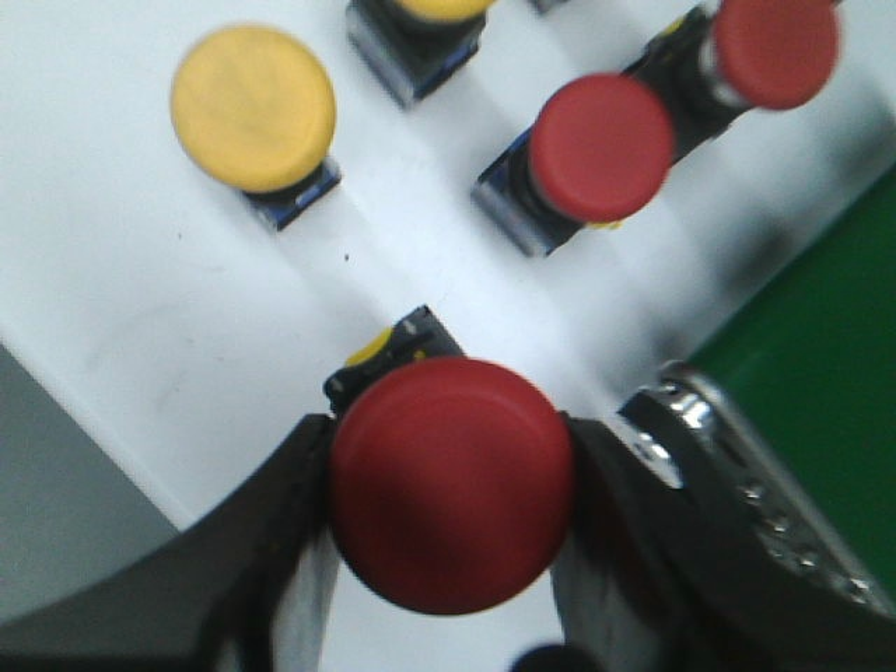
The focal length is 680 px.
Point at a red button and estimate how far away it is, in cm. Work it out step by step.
Location: (452, 455)
Edges: (450, 357), (450, 613)
Apparent size = 613 - 357 = 256 px
Real size ~ 3.9 cm
Distance from the camera = focal length * real size / apparent size = 680 * 3.9 / 256 = 10.4 cm
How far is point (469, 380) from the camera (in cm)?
10.8
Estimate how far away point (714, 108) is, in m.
0.213
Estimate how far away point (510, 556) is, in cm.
10.5
